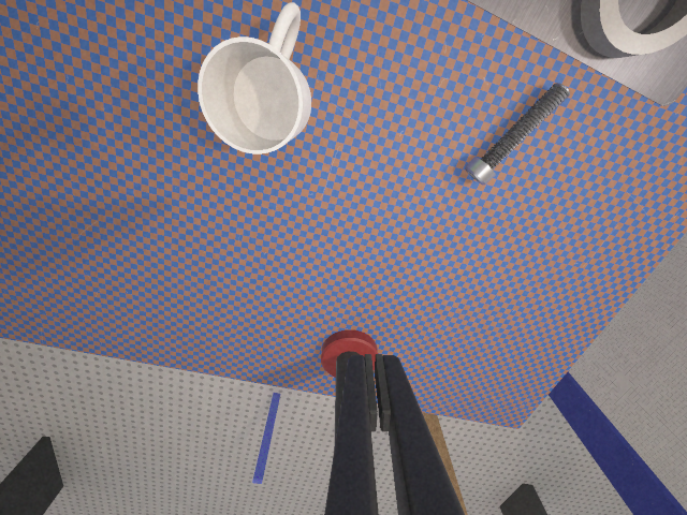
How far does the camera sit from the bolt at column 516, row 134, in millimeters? Approximately 315 millimeters.
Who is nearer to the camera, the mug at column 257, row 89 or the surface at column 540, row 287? I'd say the mug at column 257, row 89.
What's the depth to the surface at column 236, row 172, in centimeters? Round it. The depth is 35 centimeters.
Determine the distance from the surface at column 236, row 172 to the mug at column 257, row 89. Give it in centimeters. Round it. 9 centimeters
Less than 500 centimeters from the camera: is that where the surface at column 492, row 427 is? Yes.
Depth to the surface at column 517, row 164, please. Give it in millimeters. Somewhere near 351 millimeters.
